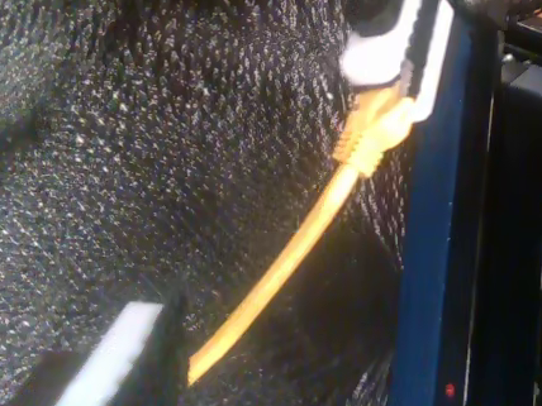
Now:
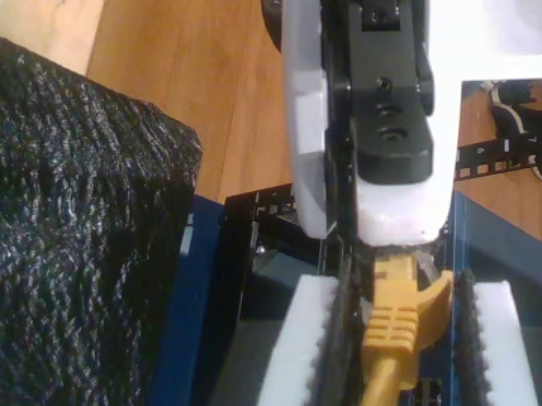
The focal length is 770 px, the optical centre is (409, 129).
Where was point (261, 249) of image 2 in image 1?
[507, 58]
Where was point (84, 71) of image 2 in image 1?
out of view
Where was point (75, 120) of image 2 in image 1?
out of view
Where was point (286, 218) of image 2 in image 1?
[532, 26]
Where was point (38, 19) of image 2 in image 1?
out of view
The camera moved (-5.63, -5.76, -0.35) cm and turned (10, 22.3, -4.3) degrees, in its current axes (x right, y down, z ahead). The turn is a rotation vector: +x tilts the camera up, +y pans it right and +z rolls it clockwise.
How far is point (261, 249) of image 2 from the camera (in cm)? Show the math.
In image 1: (507, 58)
Lens distortion: small
Corrected for the turn = (507, 58) rotated by (-10, -22.3, 4.3) degrees = (202, 190)
Disparity in x = 202 - 261 = -59 px
Pixels from centre = 202 - 409 = -207 px
Depth = (focal length × move right - pixels from centre × move ahead) / disparity = (770 × (-5.63) - (-207) × (-0.35)) / (-59) = (-4335.1 - 72.45) / (-59) = -4407.55 / (-59) = 74.7 cm
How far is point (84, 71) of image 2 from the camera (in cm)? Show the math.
In image 1: out of view, so can't triangulate
Estimated depth ≈ 71.2 cm
